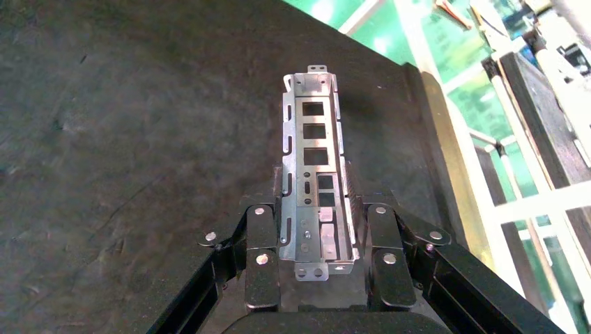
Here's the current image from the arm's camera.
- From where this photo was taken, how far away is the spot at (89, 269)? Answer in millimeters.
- About 122 mm
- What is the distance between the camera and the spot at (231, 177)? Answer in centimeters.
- About 16.9 cm
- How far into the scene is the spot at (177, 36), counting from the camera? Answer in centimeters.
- About 17.9 cm
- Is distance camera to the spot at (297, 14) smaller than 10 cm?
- No
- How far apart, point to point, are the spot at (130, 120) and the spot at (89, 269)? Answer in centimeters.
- About 7.1 cm
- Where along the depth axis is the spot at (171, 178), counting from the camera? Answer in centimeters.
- About 15.1 cm
